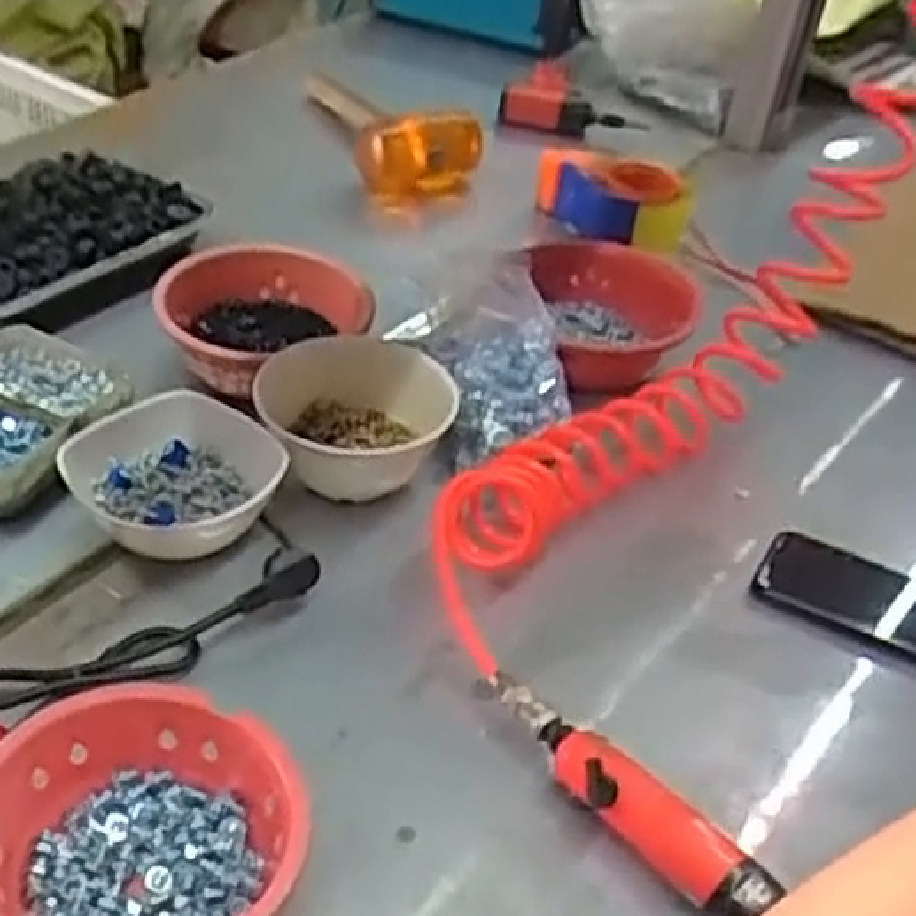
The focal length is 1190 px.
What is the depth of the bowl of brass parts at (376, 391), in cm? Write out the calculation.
Edge pixels: (251, 395), (460, 395)
True size ≈ 16.2 cm
Size in pixels = 460 − 251 = 209 px
Depth = focal length × true size ÷ size in pixels = 1190 × 16.2 ÷ 209 = 92.2 cm
